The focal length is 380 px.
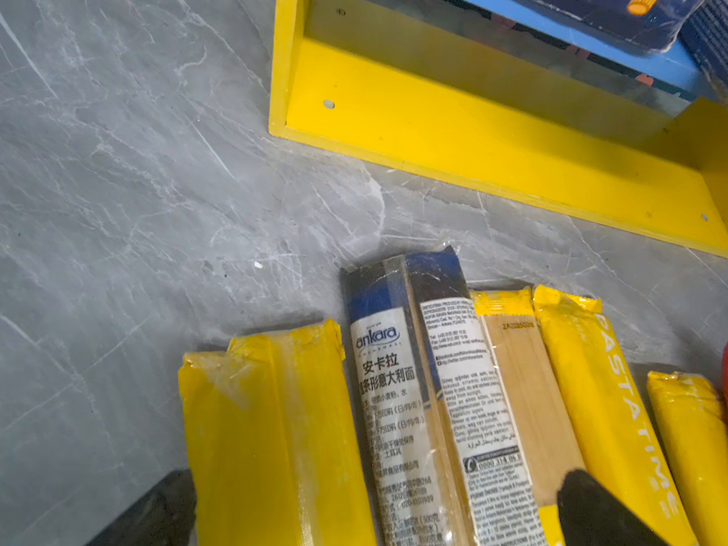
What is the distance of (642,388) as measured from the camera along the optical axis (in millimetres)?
296

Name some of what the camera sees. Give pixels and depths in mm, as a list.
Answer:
- yellow bag [272,462]: 178 mm
- navy ankara bag [383,381]: 212 mm

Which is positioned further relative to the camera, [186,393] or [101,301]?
[101,301]

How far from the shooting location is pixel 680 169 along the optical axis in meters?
0.433

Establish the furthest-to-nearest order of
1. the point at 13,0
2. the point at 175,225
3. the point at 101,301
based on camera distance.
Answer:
the point at 13,0, the point at 175,225, the point at 101,301

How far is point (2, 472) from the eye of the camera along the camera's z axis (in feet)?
0.581

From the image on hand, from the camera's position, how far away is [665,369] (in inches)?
12.22

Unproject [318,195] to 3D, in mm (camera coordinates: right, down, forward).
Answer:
(-34, -55, 291)

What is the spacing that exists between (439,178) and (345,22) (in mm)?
180

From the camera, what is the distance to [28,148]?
248 mm

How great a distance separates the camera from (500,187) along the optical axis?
0.336m

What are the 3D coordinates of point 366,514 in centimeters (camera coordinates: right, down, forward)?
(0.2, 11.2, 18.5)

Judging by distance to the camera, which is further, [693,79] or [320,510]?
[693,79]

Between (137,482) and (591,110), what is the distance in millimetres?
527

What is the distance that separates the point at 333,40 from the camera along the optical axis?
35.8 cm

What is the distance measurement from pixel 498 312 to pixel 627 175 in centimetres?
27.0

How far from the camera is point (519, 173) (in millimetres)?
350

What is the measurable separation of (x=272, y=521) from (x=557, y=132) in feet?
1.356
